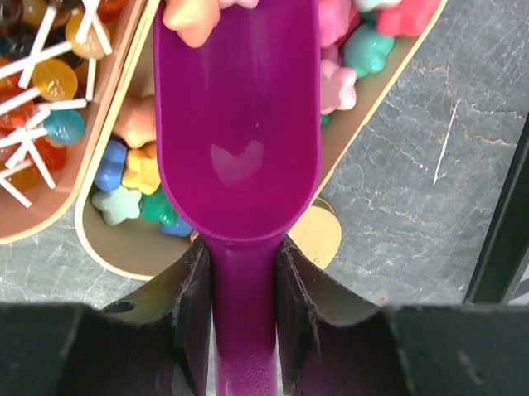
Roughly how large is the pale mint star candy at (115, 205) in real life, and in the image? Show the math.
Real size ≈ 1.9 cm
Edge pixels: (98, 210), (138, 201)
Size in pixels = sqrt((138 - 98)^2 + (210 - 201)^2) = 41 px
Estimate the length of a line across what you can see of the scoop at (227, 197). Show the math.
Real size ≈ 5.2 cm
Edge pixels: (170, 199), (311, 195)
Size in pixels = sqrt((311 - 170)^2 + (199 - 195)^2) = 141 px
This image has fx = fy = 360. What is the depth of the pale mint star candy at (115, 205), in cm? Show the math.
Depth = focal length * real size / size in pixels = 360 * 1.9 / 41 = 16.7 cm
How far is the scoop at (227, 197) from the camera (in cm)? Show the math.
Depth = focal length * real size / size in pixels = 360 * 5.2 / 141 = 13.3 cm
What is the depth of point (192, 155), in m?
0.142
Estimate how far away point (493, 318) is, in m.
0.033
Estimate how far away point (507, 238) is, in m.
0.333
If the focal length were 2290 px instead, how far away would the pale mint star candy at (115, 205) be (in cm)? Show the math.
Depth = focal length * real size / size in pixels = 2290 * 1.9 / 41 = 106.1 cm
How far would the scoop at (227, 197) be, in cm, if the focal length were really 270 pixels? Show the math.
Depth = focal length * real size / size in pixels = 270 * 5.2 / 141 = 10.0 cm
